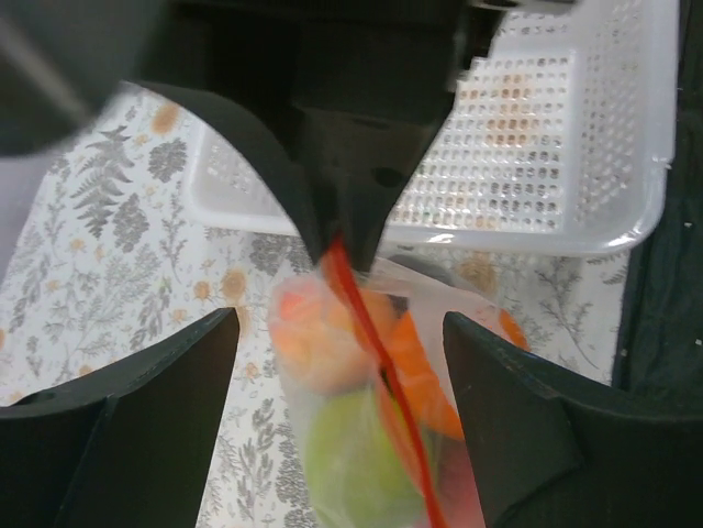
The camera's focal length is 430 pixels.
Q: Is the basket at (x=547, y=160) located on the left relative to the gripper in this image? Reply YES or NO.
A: NO
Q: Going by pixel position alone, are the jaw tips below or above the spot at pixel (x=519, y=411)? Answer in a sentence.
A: The jaw tips appear above the spot at pixel (x=519, y=411) in the frame.
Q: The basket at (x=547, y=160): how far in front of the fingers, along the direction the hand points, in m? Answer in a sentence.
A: Projected onto the approach axis, the distance from the fingertips to the basket at (x=547, y=160) comes to 0.233 meters.
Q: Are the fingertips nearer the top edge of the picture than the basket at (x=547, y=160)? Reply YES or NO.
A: NO.
